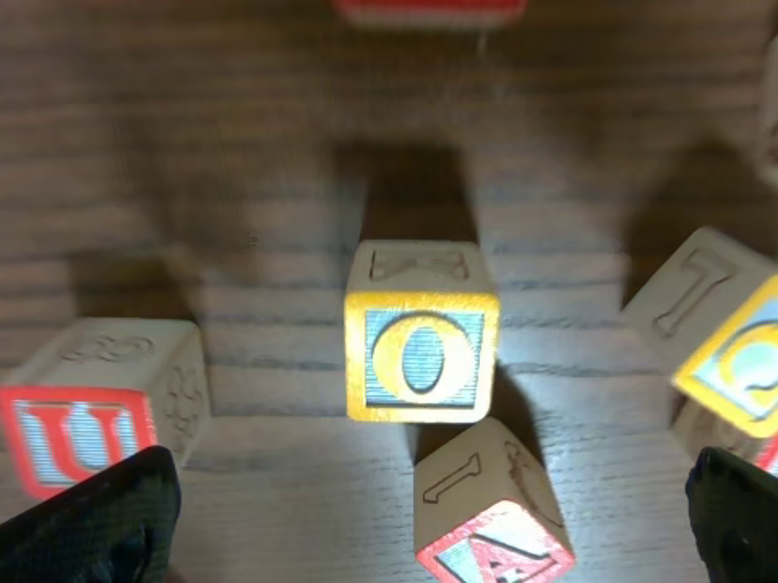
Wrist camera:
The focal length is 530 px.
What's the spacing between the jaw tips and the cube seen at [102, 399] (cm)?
6.6
